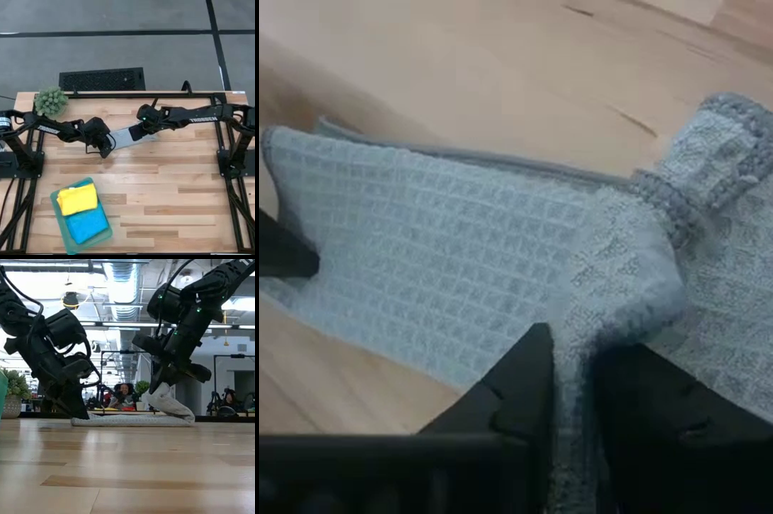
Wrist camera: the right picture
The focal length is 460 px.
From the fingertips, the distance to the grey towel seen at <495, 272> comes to 0.072 meters.
